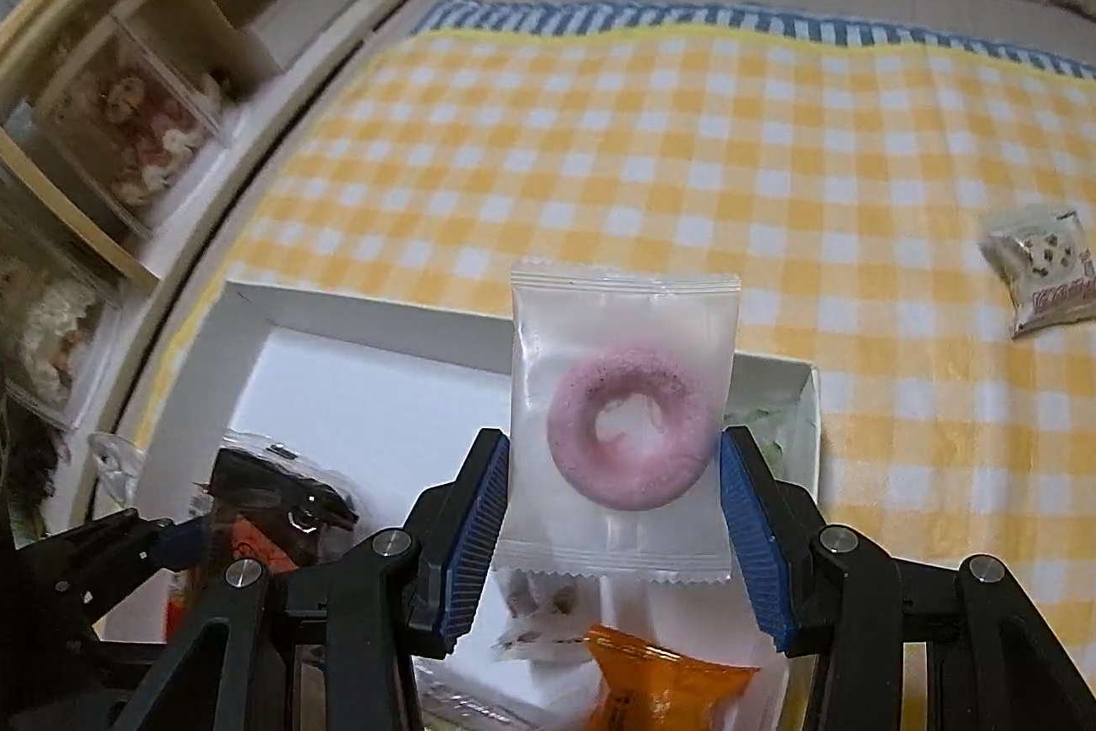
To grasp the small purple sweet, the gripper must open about 3.9 cm.
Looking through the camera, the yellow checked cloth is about 26.4 cm away.
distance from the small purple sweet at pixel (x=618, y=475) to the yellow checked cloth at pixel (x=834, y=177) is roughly 22.2 cm
